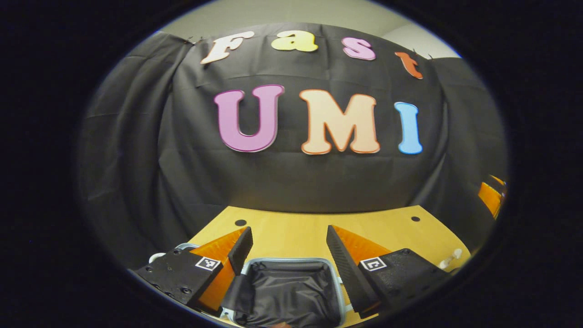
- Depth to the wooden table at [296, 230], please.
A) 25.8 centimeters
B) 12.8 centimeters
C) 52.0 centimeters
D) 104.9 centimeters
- C) 52.0 centimeters
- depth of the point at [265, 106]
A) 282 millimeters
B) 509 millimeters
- B) 509 millimeters
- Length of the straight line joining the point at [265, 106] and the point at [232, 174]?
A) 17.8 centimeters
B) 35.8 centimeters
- B) 35.8 centimeters
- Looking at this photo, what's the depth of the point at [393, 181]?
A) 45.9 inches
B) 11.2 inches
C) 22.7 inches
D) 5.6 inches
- C) 22.7 inches
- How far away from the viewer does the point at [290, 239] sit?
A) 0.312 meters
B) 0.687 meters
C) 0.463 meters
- C) 0.463 meters
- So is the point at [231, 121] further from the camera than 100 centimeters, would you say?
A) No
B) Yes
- A) No
